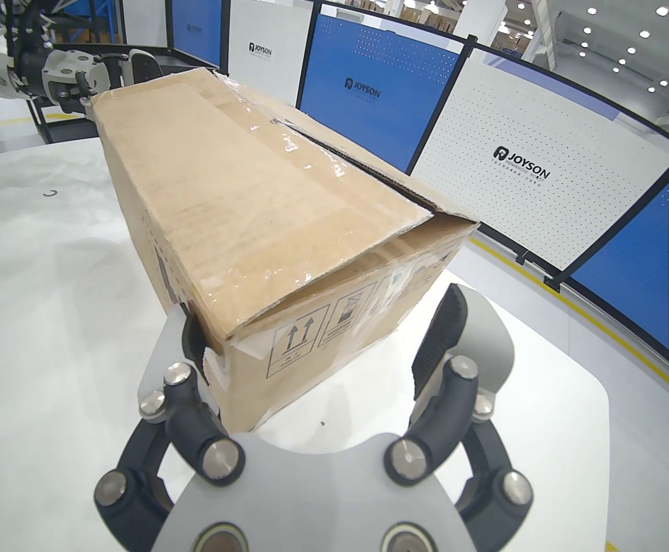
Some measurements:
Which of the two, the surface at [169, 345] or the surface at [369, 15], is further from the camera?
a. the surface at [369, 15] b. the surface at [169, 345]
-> a
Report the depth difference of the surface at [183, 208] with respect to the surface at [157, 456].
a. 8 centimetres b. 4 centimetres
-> b
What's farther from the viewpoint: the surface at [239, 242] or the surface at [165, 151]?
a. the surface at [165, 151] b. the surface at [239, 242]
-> a
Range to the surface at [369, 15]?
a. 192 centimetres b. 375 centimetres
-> a
